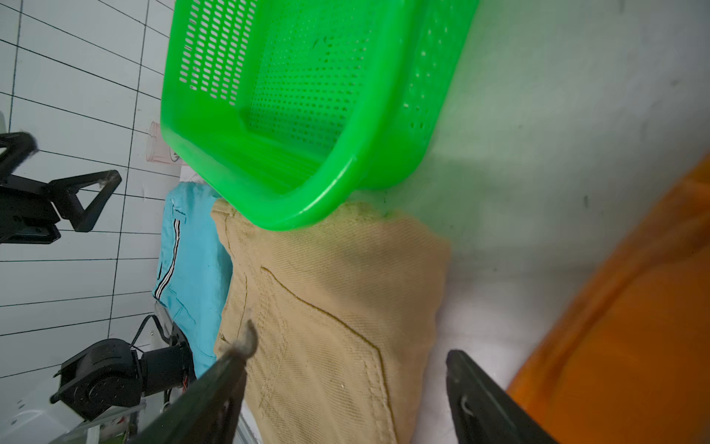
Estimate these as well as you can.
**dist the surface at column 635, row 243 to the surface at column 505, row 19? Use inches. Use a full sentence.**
Between the surface at column 635, row 243 and the surface at column 505, row 19, the distance is 5.0 in.

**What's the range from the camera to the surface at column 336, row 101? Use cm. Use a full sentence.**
The surface at column 336, row 101 has a depth from the camera of 22.0 cm.

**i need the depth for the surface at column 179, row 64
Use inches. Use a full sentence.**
The surface at column 179, row 64 is at a depth of 11.4 in.

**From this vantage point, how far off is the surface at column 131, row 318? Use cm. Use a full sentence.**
The surface at column 131, row 318 has a depth from the camera of 62.9 cm.

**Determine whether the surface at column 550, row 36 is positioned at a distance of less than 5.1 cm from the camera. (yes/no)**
No.

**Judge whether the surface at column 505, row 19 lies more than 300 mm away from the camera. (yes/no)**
No.

